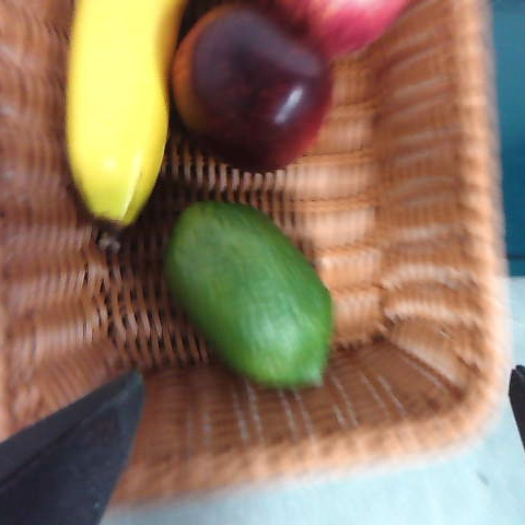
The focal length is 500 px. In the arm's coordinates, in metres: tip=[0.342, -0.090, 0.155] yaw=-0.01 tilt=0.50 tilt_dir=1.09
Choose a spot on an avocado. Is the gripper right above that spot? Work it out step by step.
Avocado: at (249, 293)
Going straight down, the gripper lands at: (285, 353)
Offset right in the image ≈ -0.014 m
Offset up in the image ≈ 0.024 m
Image right, in the arm's axes = (cos(yaw), sin(yaw)) = (cos(-0.01), sin(-0.01)) = (1.000, -0.010)
Image up, in the arm's axes = (-sin(yaw), cos(yaw)) = (0.010, 1.000)
Move = offset right * image right + offset up * image up = -0.014 * (1.000, -0.010) + 0.024 * (0.010, 1.000) = (-0.014, 0.024) m
New position = tip + move = (0.342, -0.090) + (-0.014, 0.024) = (0.328, -0.066) m
Distance to move = sqrt((-0.014)^2 + 0.024^2) = 0.028 m
Lined up (within 0.02 m)? 0.028 >= 0.02, so no
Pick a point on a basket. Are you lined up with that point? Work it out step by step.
Basket: at (408, 275)
Going straight down, the gripper lands at: (285, 353)
Offset right in the image ≈ 0.063 m
Offset up in the image ≈ 0.033 m
Image right, in the arm's axes = (cos(yaw), sin(yaw)) = (cos(-0.01), sin(-0.01)) = (1.000, -0.010)
Image up, in the arm's axes = (-sin(yaw), cos(yaw)) = (0.010, 1.000)
Move = offset right * image right + offset up * image up = 0.063 * (1.000, -0.010) + 0.033 * (0.010, 1.000) = (0.063, 0.032) m
New position = tip + move = (0.342, -0.090) + (0.063, 0.032) = (0.405, -0.058) m
Distance to move = sqrt(0.063^2 + 0.032^2) = 0.071 m
Lined up (within 0.02 m)? 0.071 >= 0.02, so no
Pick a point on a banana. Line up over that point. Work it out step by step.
Banana: at (118, 98)
Going straight down, the gripper lands at: (285, 353)
Offset right in the image ≈ -0.064 m
Offset up in the image ≈ 0.099 m
Image right, in the arm's axes = (cos(yaw), sin(yaw)) = (cos(-0.01), sin(-0.01)) = (1.000, -0.010)
Image up, in the arm's axes = (-sin(yaw), cos(yaw)) = (0.010, 1.000)
Move = offset right * image right + offset up * image up = -0.064 * (1.000, -0.010) + 0.099 * (0.010, 1.000) = (-0.063, 0.100) m
New position = tip + move = (0.342, -0.090) + (-0.063, 0.100) = (0.279, 0.010) m
Distance to move = sqrt((-0.063)^2 + 0.100^2) = 0.118 m
Lined up to begin with (within 0.02 m)? 0.118 >= 0.02, so no
